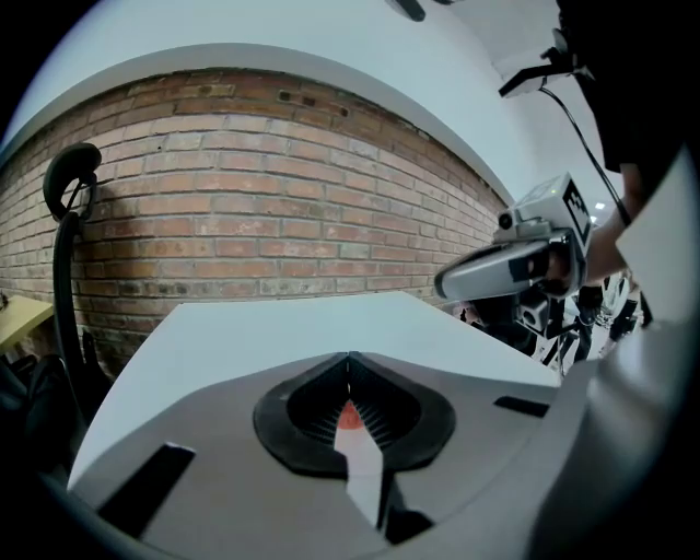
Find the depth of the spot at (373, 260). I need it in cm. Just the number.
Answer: 58.6
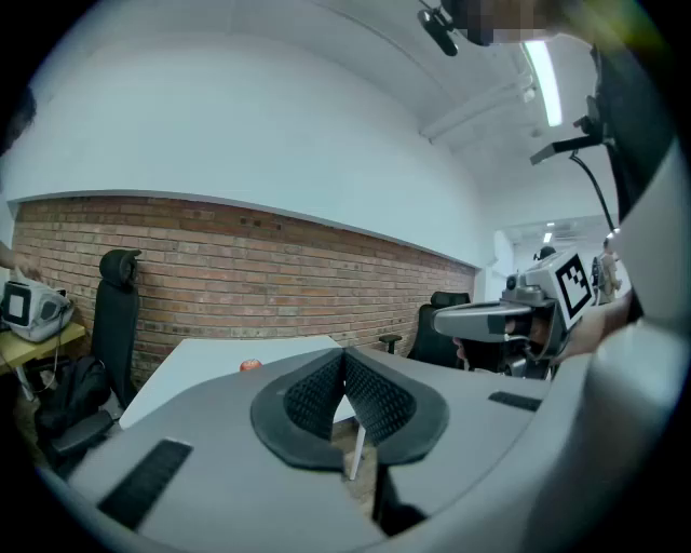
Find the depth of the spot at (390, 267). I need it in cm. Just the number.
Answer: 125.8
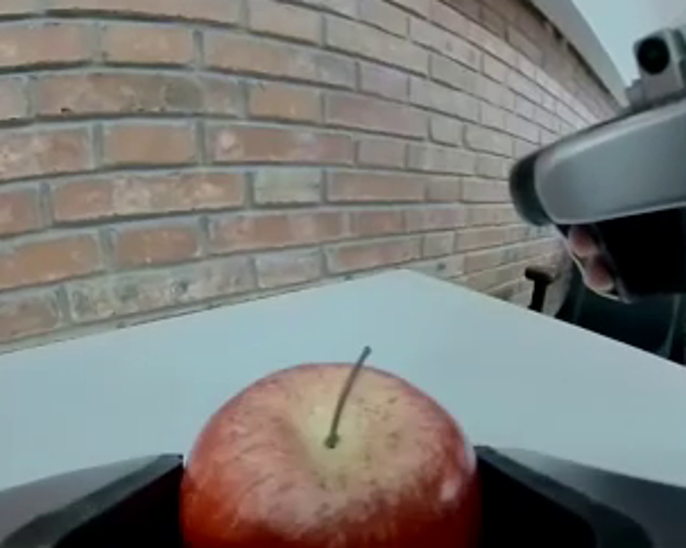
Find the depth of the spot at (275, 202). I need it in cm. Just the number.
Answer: 46.2
